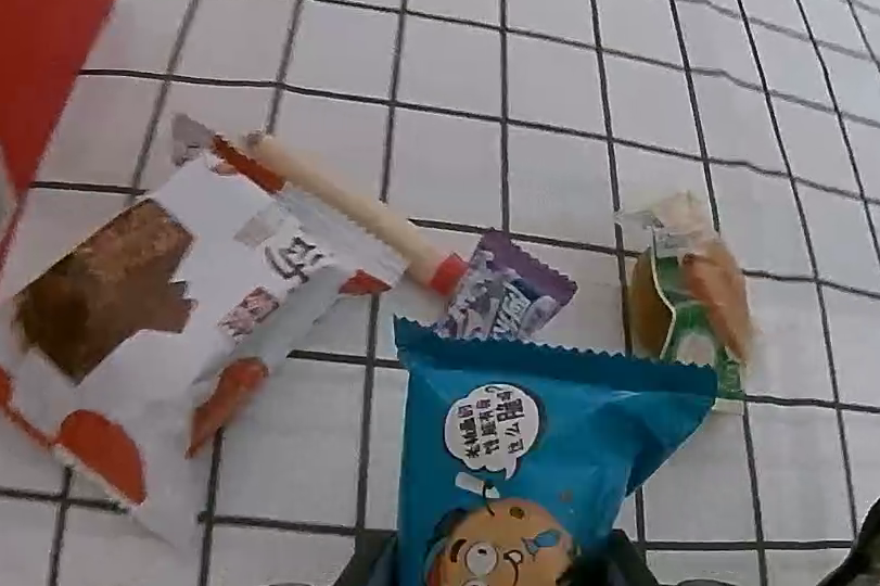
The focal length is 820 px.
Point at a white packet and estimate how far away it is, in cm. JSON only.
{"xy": [156, 329], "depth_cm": 17.2}
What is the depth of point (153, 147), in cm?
22.6
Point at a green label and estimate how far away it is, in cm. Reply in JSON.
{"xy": [680, 302], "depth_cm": 21.0}
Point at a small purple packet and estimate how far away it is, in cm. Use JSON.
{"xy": [504, 303], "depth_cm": 21.5}
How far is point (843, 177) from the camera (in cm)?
30.1
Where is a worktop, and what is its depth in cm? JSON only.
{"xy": [721, 91], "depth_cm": 30.2}
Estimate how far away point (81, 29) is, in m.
0.22
